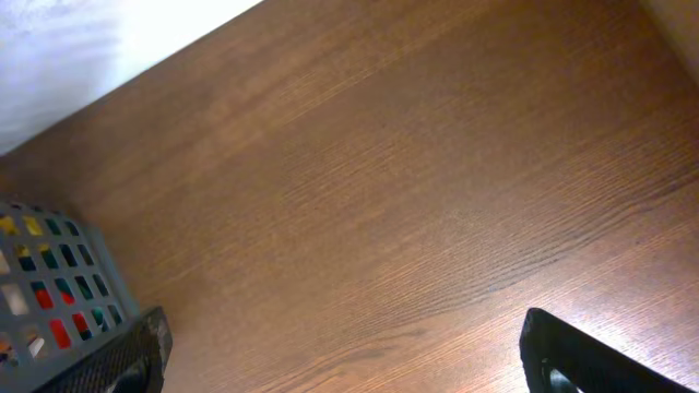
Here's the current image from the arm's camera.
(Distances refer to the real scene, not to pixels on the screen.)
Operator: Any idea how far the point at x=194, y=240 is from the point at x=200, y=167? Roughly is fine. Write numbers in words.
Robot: eighty-five millimetres
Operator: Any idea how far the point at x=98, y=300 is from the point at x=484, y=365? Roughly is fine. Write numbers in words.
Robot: four hundred eleven millimetres
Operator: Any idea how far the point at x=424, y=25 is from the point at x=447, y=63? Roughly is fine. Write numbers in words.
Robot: fifty-two millimetres
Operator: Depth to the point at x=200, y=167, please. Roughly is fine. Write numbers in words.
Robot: four hundred fourteen millimetres
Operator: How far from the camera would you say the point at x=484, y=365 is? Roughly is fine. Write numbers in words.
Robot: three hundred sixty-four millimetres
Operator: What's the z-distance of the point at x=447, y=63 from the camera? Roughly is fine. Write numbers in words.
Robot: three hundred ninety-four millimetres
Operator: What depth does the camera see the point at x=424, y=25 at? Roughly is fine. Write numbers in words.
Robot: four hundred one millimetres
